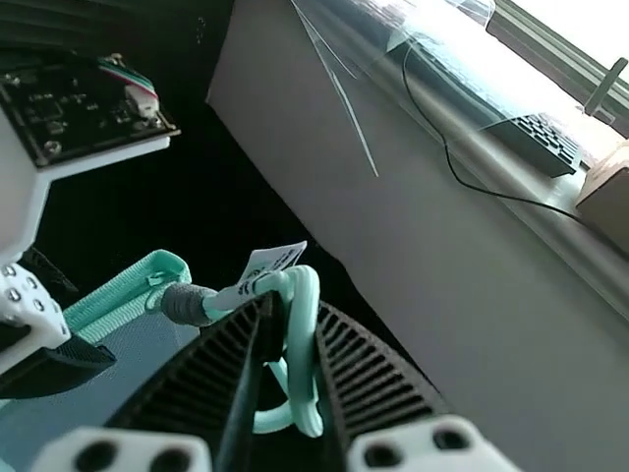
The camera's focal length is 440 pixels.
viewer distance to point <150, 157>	67.1 cm
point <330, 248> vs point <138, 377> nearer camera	point <138, 377>
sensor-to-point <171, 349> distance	45.6 cm
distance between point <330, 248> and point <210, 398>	60.6 cm
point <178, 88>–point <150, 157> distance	18.1 cm
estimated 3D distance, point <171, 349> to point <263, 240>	23.5 cm
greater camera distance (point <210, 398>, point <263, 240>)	point <263, 240>
